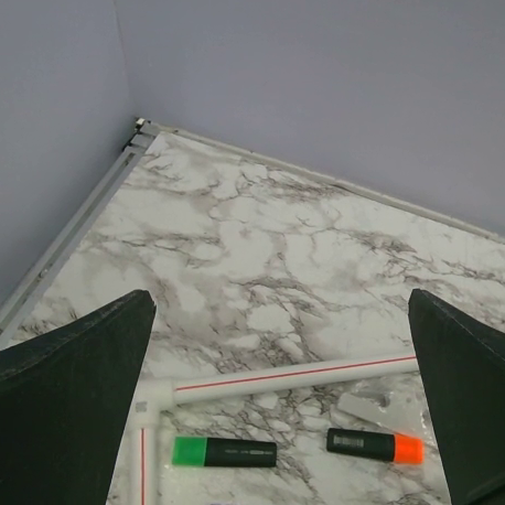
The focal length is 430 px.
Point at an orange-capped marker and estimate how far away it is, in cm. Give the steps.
Pixel: (386, 447)
Endpoints: (326, 440), (423, 452)
Span in pixels = √((423 - 326)² + (452 - 440)²) = 98 px
True span ≈ 10.7 cm
Distance = focal length × true span / span in pixels = 430 × 10.7 / 98 = 46.9 cm
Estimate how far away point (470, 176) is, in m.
0.624
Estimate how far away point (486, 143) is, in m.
0.575
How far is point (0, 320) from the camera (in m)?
0.501
